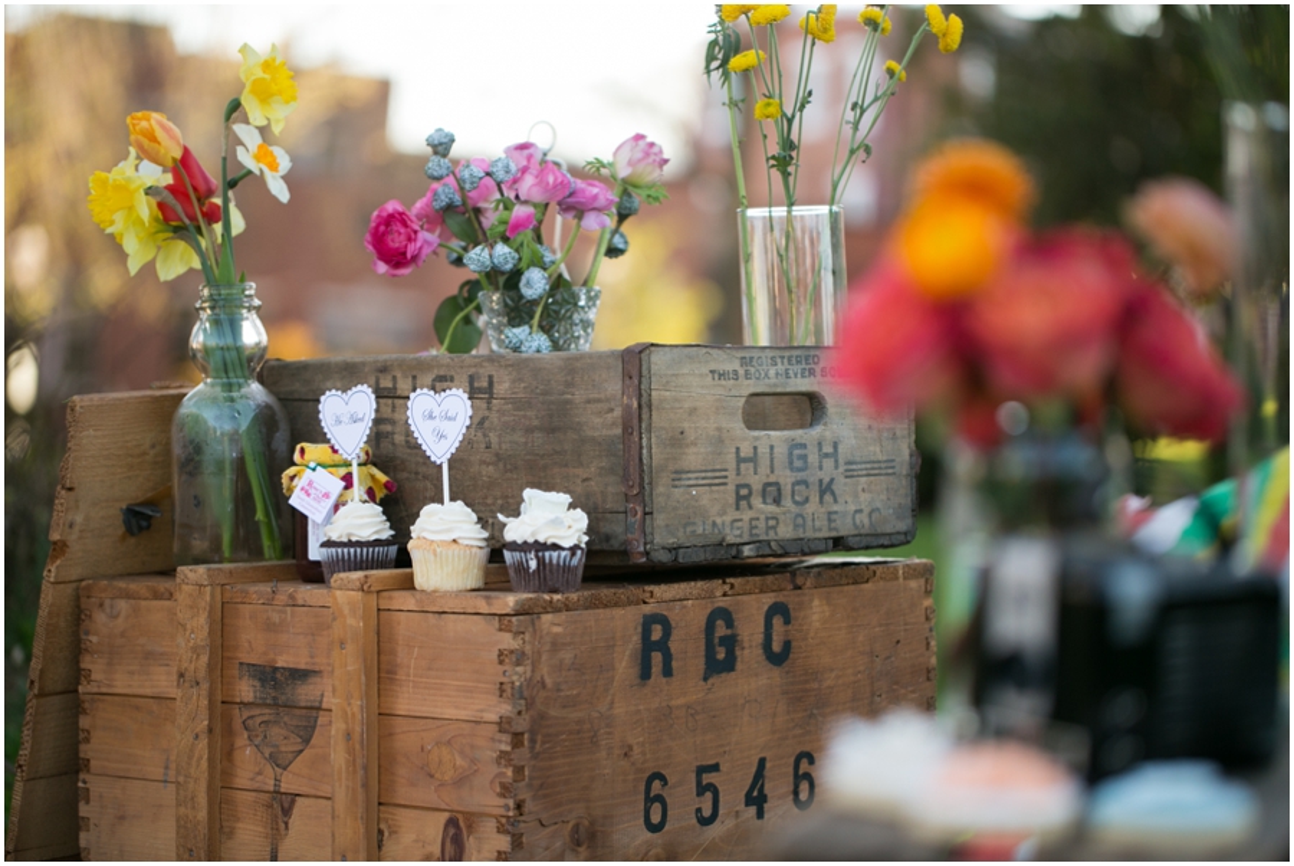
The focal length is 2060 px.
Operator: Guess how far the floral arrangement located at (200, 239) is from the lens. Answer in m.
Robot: Looks like 1.92 meters.
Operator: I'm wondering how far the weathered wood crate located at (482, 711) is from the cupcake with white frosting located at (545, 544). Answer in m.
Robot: Around 0.14 meters, point to point.
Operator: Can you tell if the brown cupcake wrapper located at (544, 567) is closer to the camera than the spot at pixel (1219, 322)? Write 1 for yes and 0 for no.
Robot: 0
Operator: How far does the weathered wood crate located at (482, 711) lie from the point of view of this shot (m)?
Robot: Approximately 1.63 meters.
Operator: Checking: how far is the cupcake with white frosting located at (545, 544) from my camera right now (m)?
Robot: The depth is 1.65 meters.
